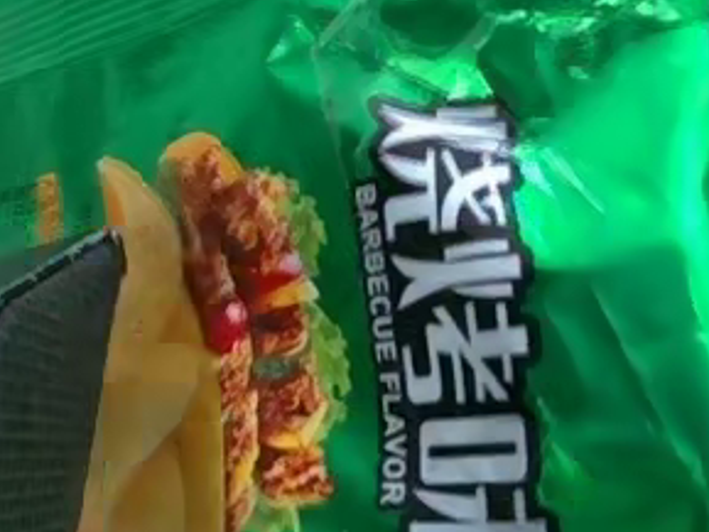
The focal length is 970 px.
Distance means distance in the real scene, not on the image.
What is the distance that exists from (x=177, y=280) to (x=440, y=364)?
0.034 m

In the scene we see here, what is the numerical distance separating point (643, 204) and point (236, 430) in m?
0.048

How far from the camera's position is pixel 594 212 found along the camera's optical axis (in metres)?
0.084

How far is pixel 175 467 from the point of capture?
0.354 feet

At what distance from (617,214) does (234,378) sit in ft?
0.144

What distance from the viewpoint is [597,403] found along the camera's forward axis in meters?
0.085

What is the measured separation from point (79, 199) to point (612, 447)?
7.1cm

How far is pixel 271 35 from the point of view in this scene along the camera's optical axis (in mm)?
102

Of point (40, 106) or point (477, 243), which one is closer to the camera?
point (477, 243)

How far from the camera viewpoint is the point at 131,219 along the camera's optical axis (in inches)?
4.46

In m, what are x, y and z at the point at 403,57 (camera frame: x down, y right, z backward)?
(-0.020, 0.005, -0.093)

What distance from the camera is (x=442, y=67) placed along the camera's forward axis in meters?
0.091

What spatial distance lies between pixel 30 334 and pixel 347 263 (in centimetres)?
3.0

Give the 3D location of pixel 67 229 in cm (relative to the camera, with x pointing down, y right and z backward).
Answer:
(-0.5, -3.6, -12.1)

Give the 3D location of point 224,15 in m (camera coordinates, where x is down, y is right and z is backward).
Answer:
(-0.028, -0.015, -0.107)

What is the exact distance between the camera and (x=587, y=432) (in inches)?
3.34

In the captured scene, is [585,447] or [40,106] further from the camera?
[40,106]

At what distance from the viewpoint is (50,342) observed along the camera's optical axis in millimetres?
92

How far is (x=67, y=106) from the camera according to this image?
12.4 centimetres
